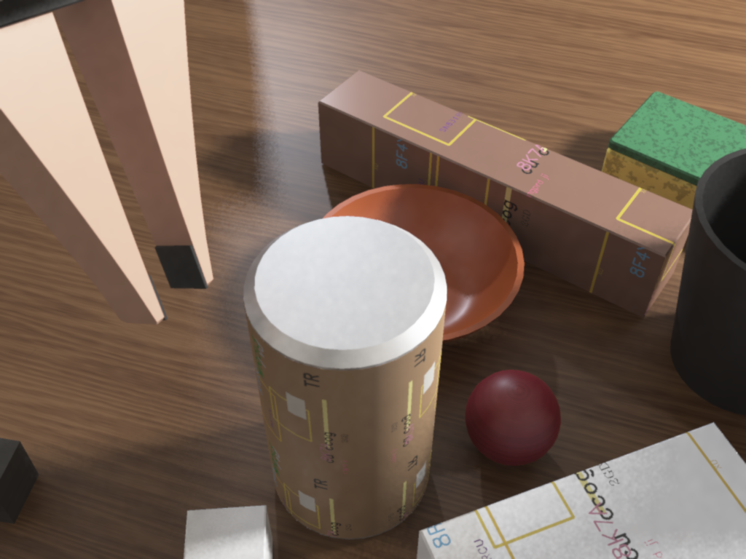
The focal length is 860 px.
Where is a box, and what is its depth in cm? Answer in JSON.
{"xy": [515, 181], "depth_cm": 42.5}
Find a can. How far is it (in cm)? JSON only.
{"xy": [347, 370], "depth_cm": 25.8}
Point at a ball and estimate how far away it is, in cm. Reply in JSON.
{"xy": [513, 418], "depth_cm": 34.2}
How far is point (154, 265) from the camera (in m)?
0.448
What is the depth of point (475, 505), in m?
0.356
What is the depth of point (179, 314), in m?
0.425
